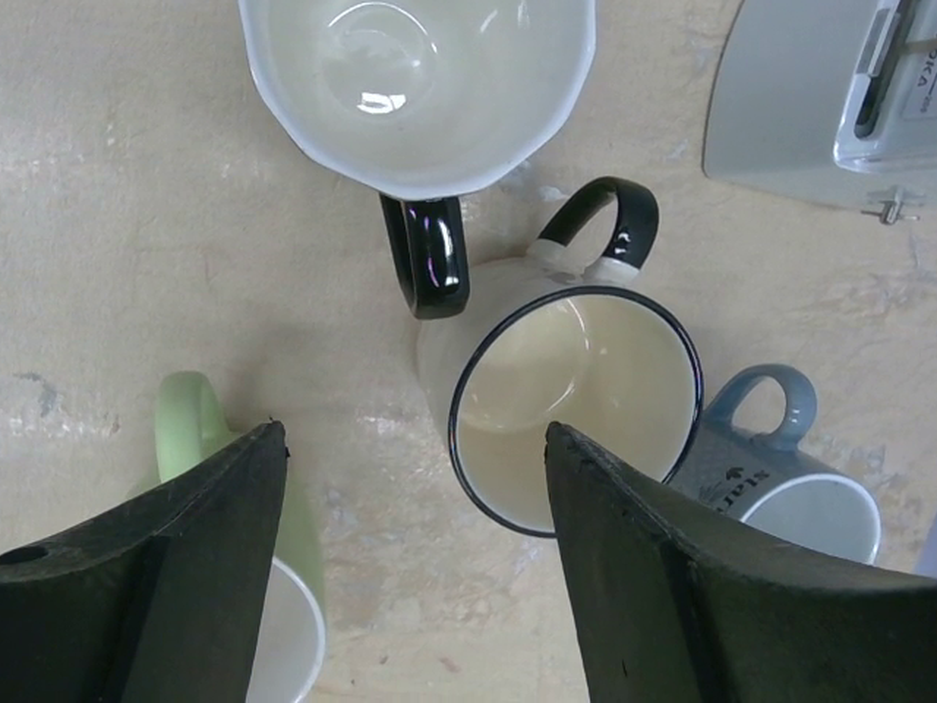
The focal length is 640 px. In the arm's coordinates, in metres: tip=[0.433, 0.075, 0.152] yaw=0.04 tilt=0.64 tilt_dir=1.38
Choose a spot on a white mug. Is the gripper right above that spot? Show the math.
White mug: at (417, 81)
Spot straight below the gripper: (363, 360)
Offset right in the image ≈ 0.023 m
Offset up in the image ≈ 0.113 m
Image right, in the arm's axes = (cos(yaw), sin(yaw)) = (cos(0.04), sin(0.04)) = (0.999, 0.040)
Image up, in the arm's axes = (-sin(yaw), cos(yaw)) = (-0.040, 0.999)
Move = offset right × image right + offset up × image up = 0.023 × (0.999, 0.040) + 0.113 × (-0.040, 0.999) = (0.018, 0.114) m
Target = tip + move = (0.433, 0.075) + (0.018, 0.114) = (0.451, 0.189) m
Distance to move = √(0.018² + 0.114²) = 0.115 m
Lined up (within 0.02 m)? 0.115 ≥ 0.02, so no
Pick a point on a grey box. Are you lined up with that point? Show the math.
Grey box: at (871, 103)
Spot straight below the gripper: (363, 360)
Offset right in the image ≈ 0.170 m
Offset up in the image ≈ 0.099 m
Image right, in the arm's axes = (cos(yaw), sin(yaw)) = (cos(0.04), sin(0.04)) = (0.999, 0.040)
Image up, in the arm's axes = (-sin(yaw), cos(yaw)) = (-0.040, 0.999)
Move = offset right × image right + offset up × image up = 0.170 × (0.999, 0.040) + 0.099 × (-0.040, 0.999) = (0.166, 0.106) m
Target = tip + move = (0.433, 0.075) + (0.166, 0.106) = (0.599, 0.181) m
Distance to move = √(0.166² + 0.106²) = 0.197 m
Lined up (within 0.02 m)? 0.197 ≥ 0.02, so no
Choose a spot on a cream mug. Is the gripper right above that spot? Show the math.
Cream mug: at (571, 403)
Spot straight below the gripper: (363, 360)
Offset right in the image ≈ 0.096 m
Offset up in the image ≈ -0.023 m
Image right, in the arm's axes = (cos(yaw), sin(yaw)) = (cos(0.04), sin(0.04)) = (0.999, 0.040)
Image up, in the arm's axes = (-sin(yaw), cos(yaw)) = (-0.040, 0.999)
Move = offset right × image right + offset up × image up = 0.096 × (0.999, 0.040) + (-0.023) × (-0.040, 0.999) = (0.097, -0.019) m
Target = tip + move = (0.433, 0.075) + (0.097, -0.019) = (0.530, 0.056) m
Distance to move = √(0.097² + (-0.019)²) = 0.099 m
Lined up (within 0.02 m)? 0.099 ≥ 0.02, so no
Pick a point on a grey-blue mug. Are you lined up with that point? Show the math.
Grey-blue mug: at (784, 491)
Spot straight below the gripper: (363, 360)
Offset right in the image ≈ 0.149 m
Offset up in the image ≈ -0.039 m
Image right, in the arm's axes = (cos(yaw), sin(yaw)) = (cos(0.04), sin(0.04)) = (0.999, 0.040)
Image up, in the arm's axes = (-sin(yaw), cos(yaw)) = (-0.040, 0.999)
Move = offset right × image right + offset up × image up = 0.149 × (0.999, 0.040) + (-0.039) × (-0.040, 0.999) = (0.150, -0.033) m
Target = tip + move = (0.433, 0.075) + (0.150, -0.033) = (0.583, 0.042) m
Distance to move = √(0.150² + (-0.033)²) = 0.154 m
Lined up (within 0.02 m)? 0.154 ≥ 0.02, so no
